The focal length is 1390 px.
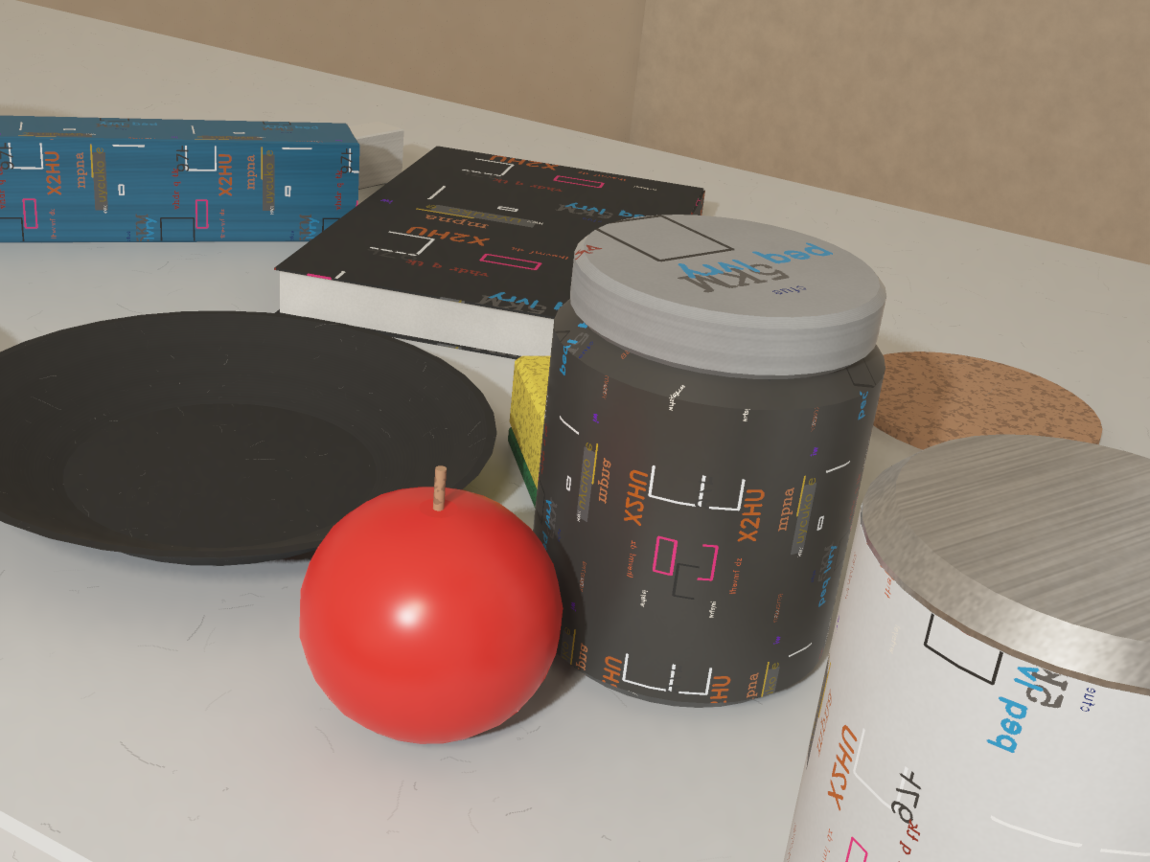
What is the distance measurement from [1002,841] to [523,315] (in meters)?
0.369

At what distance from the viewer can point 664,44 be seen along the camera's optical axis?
406.9cm

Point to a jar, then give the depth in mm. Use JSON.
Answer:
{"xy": [705, 452], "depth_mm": 311}

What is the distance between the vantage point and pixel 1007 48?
3.325 metres

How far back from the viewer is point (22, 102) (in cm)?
79.6

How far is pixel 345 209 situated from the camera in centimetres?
63.0

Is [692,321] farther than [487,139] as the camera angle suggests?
No

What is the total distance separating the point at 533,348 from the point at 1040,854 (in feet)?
1.220

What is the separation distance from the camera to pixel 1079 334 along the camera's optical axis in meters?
0.624

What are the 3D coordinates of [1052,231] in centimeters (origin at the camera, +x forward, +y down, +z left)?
(335.9, -48.3, -115.4)

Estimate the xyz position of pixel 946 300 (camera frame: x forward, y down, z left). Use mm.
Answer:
(648, -61, -173)

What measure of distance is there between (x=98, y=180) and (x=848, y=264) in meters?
0.375

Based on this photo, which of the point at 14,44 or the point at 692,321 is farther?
the point at 14,44

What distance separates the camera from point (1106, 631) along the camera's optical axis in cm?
17.0

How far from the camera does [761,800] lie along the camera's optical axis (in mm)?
320

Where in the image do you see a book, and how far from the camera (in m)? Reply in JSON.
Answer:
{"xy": [467, 250], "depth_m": 0.582}

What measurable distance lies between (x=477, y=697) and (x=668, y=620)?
2.11 inches

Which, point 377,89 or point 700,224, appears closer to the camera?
point 700,224

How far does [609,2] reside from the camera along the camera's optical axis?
3976 millimetres
